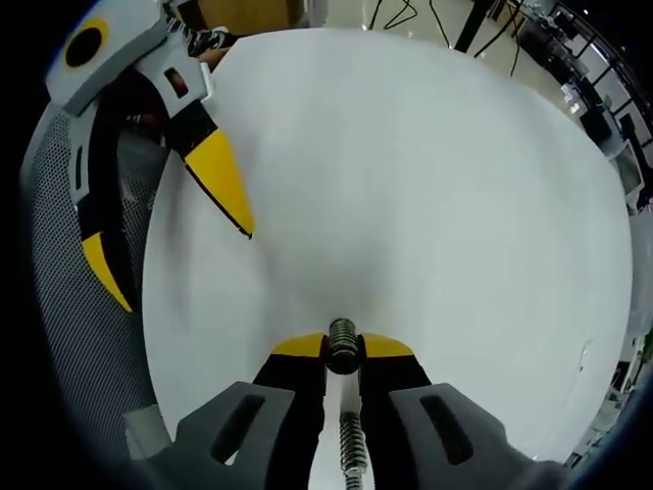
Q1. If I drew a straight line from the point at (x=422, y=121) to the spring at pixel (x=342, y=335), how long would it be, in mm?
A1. 187 millimetres

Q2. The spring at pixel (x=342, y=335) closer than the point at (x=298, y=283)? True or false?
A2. true

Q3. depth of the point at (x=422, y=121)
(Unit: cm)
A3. 16.4 centimetres

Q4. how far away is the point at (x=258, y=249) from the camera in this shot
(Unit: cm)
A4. 14.5 centimetres

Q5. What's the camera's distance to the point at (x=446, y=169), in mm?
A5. 156 millimetres

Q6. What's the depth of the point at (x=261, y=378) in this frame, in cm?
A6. 6.5 centimetres

